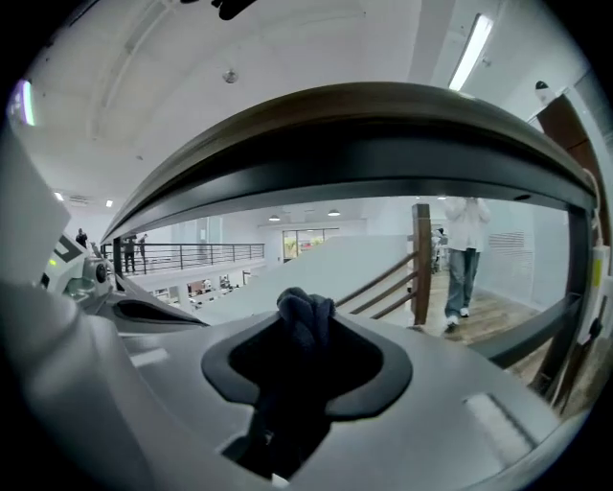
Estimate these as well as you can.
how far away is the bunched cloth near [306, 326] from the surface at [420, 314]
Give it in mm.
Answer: Around 1694 mm, point to point.
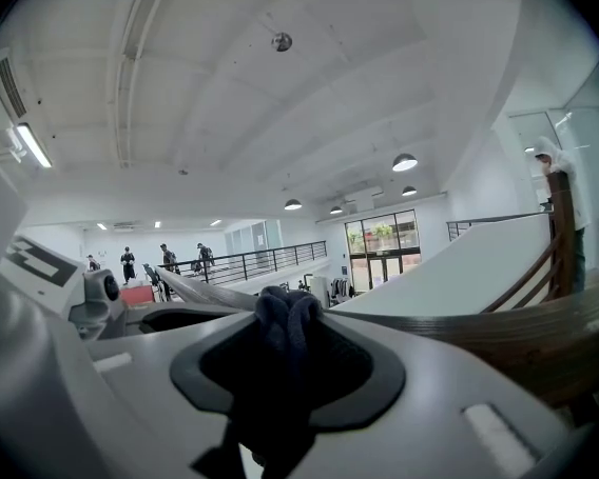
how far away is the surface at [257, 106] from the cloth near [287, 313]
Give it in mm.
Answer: Around 3401 mm, point to point.
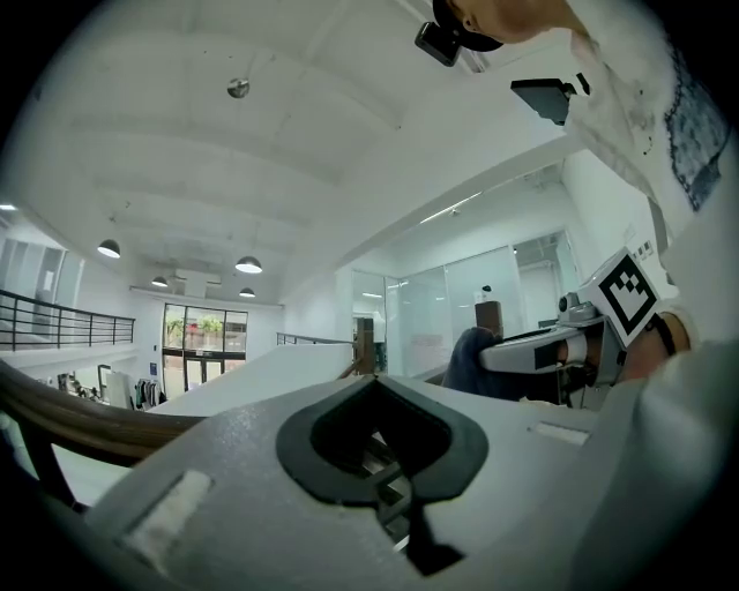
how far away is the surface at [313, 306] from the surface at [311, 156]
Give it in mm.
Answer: Around 2920 mm, point to point.
